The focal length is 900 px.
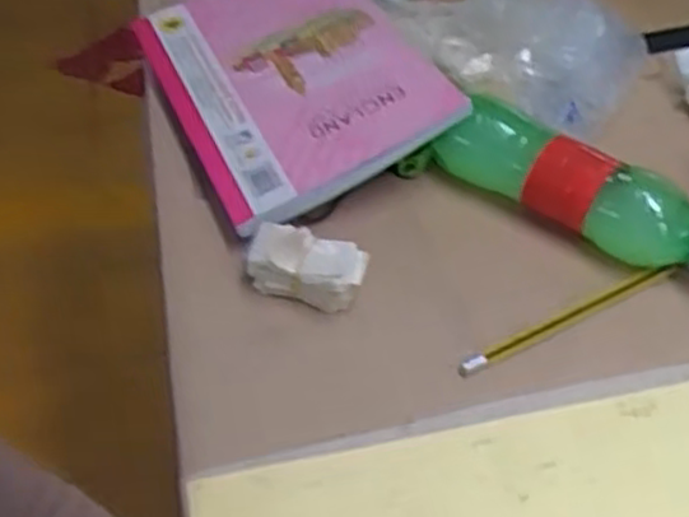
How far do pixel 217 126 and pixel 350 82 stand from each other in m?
0.097

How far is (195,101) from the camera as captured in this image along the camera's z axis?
2.121 feet

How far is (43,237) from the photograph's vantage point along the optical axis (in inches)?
58.32

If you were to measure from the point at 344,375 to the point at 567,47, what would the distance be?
0.278 metres

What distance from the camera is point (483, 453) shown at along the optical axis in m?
0.486

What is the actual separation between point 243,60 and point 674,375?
36.8 centimetres

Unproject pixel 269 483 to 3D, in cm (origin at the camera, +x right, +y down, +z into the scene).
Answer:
(-3.9, 11.9, 48.2)

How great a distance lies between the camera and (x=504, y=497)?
0.469 metres

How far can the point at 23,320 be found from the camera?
4.981 feet

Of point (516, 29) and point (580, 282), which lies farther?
point (516, 29)

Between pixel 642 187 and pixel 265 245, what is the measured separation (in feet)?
0.775

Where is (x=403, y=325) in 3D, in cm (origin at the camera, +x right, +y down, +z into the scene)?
(3.5, 4.0, 53.6)

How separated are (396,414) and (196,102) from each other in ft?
0.898

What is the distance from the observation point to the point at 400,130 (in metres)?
0.579

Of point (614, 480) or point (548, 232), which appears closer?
point (614, 480)

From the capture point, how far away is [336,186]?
57.4cm

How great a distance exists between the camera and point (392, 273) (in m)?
0.560

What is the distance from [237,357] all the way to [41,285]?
3.484 ft

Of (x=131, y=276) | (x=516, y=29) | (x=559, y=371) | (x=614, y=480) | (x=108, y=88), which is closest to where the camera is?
(x=614, y=480)

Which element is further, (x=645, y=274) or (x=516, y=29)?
(x=516, y=29)

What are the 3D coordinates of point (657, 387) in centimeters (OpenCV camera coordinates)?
(18.2, 7.5, 51.5)

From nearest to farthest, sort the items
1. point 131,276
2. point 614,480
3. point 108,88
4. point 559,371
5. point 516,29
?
1. point 614,480
2. point 559,371
3. point 516,29
4. point 131,276
5. point 108,88

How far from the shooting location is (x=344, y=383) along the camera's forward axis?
0.516 metres
